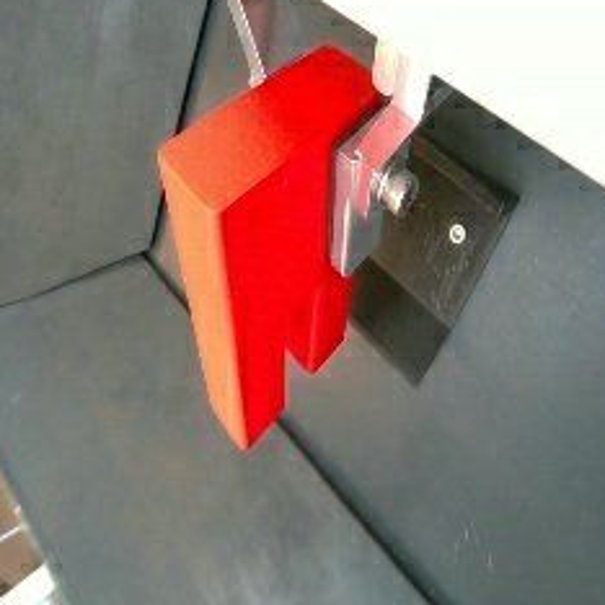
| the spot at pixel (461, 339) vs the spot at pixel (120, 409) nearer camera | The spot at pixel (461, 339). |
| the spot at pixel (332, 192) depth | 11.3 cm. |
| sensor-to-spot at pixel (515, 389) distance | 26.7 cm. |
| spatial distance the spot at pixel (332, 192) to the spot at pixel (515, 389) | 21.5 cm. |
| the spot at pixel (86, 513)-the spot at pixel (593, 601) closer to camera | The spot at pixel (593, 601). |
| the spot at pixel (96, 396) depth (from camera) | 39.9 cm. |
